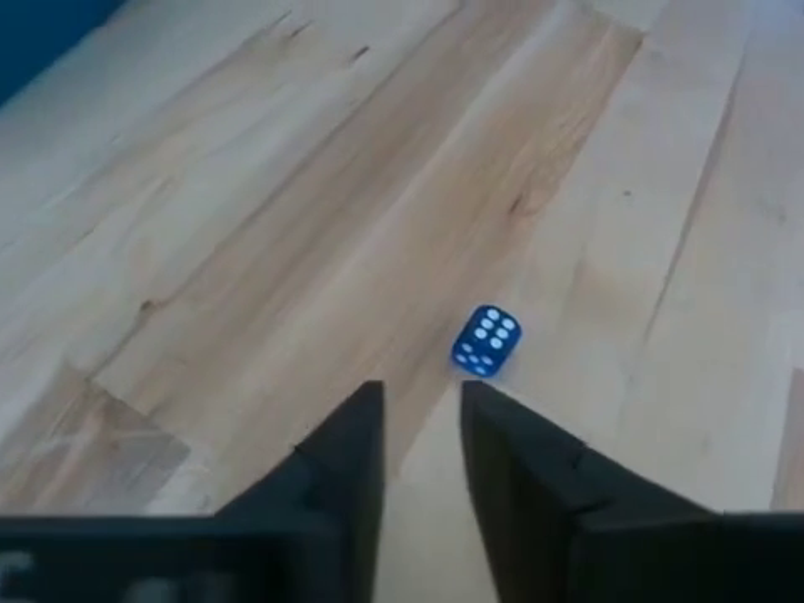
How far the fingers are from the tiny blue die at [488, 340]?
Options: 2.4 in | 1.5 in
1.5 in
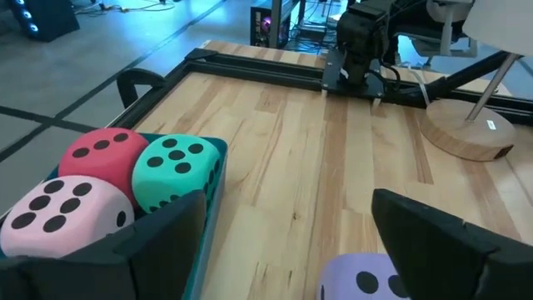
How far the fingers are from the purple die at [366, 279]?
Options: 10.0 in | 5.6 in
5.6 in
